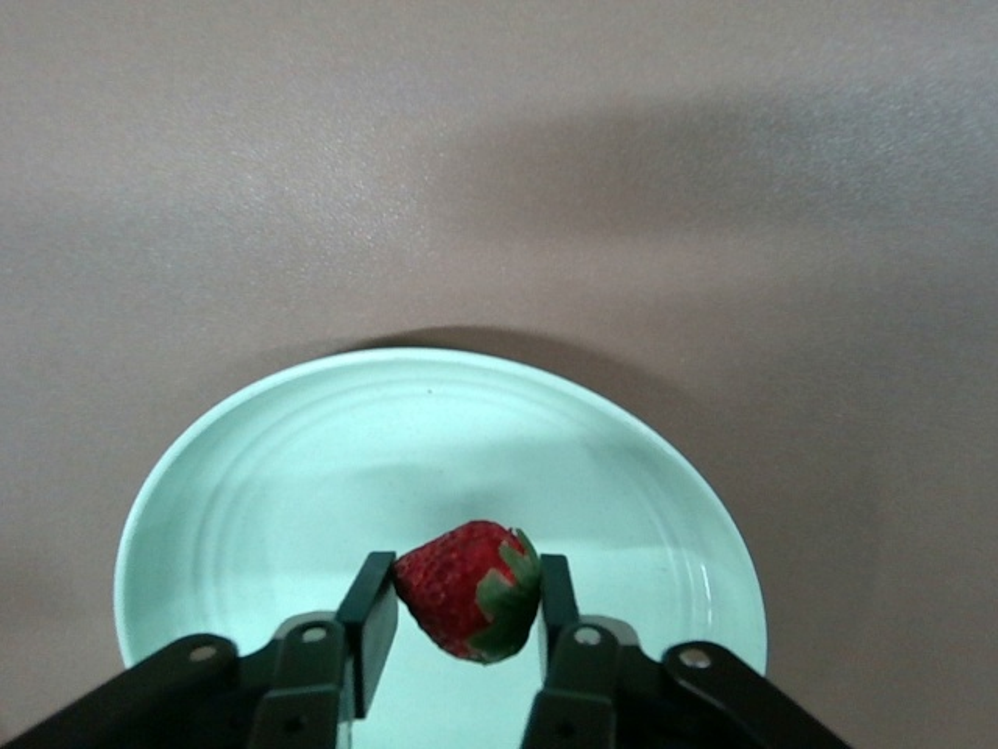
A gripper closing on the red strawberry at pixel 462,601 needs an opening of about 31 millimetres.
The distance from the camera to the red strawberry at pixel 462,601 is 132 millimetres.
